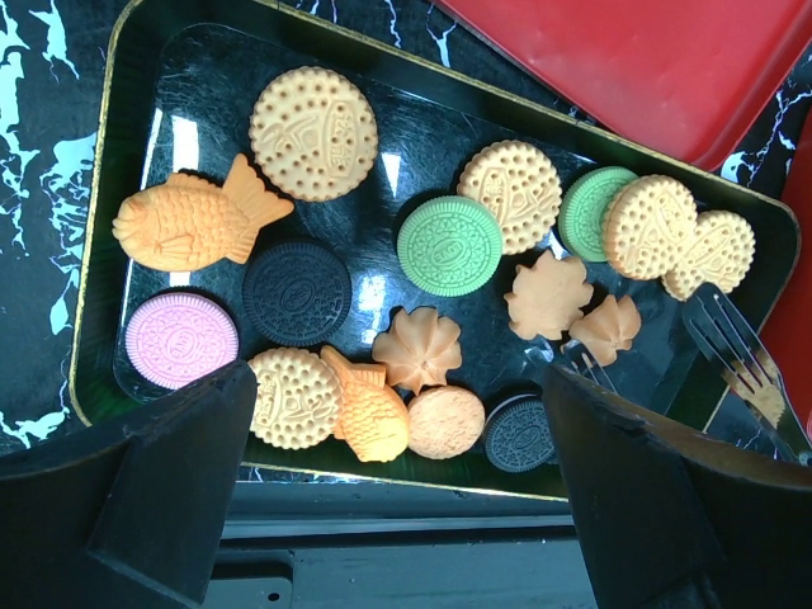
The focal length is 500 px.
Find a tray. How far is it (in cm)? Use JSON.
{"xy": [190, 62], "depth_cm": 17.9}
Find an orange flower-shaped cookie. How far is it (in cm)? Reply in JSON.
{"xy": [607, 330], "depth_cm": 24.2}
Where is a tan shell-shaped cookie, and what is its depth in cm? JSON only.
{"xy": [548, 297], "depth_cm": 22.8}
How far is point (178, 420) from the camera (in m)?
0.096
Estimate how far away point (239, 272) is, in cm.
20.8
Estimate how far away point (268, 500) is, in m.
0.273
